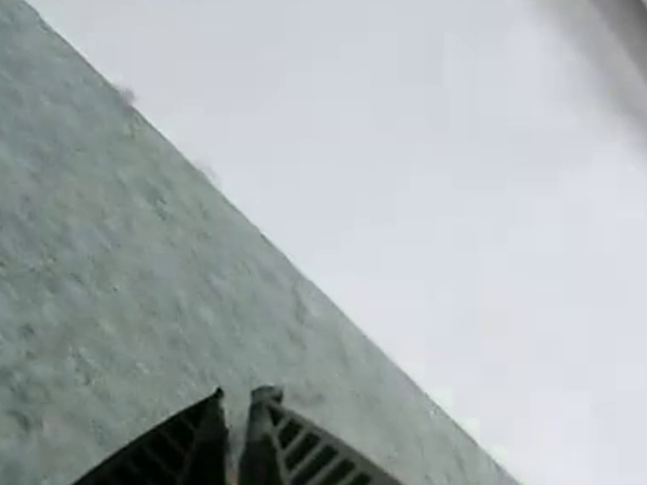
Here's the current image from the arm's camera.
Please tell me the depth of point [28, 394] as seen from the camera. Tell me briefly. Somewhere near 253 mm.
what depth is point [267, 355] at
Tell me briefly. 397 mm from the camera.
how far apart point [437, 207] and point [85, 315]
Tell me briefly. It's about 241 mm.
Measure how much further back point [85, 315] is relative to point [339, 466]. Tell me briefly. I'd say 185 mm.
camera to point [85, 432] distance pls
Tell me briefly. 263 mm, roughly.
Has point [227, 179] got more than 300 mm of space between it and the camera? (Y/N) Y
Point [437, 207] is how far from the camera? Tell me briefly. Its depth is about 473 mm.
